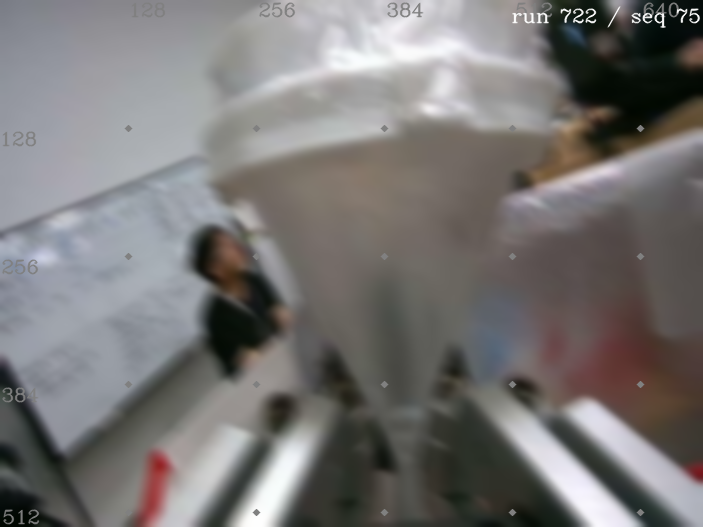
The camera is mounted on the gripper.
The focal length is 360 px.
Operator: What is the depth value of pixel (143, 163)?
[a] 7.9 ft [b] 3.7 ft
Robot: a
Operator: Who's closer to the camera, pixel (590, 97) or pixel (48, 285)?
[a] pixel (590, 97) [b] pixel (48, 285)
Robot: a
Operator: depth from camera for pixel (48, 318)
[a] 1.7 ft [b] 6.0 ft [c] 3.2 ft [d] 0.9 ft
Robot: b
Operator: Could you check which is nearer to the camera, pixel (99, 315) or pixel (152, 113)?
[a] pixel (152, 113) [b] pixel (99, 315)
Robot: b
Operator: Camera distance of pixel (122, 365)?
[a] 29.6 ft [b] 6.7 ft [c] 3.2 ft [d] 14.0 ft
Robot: b
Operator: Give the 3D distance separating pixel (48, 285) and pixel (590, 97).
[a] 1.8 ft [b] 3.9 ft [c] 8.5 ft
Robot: c
